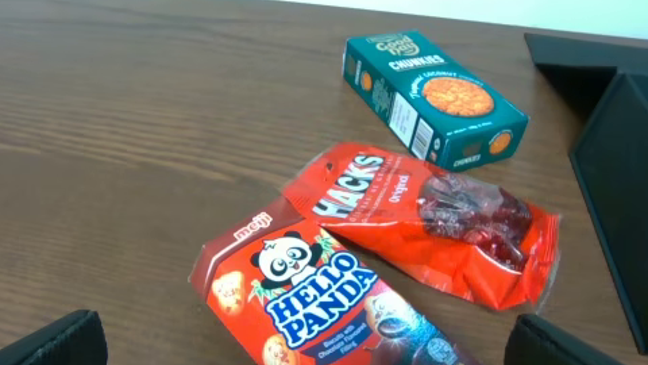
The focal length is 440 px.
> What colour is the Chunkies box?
Dark teal green
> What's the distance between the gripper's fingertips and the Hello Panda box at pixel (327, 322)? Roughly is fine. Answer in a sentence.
I estimate 11 centimeters.
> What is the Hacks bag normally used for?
It is used to hold and sell wrapped candies.
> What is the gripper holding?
The gripper isn't holding anything.
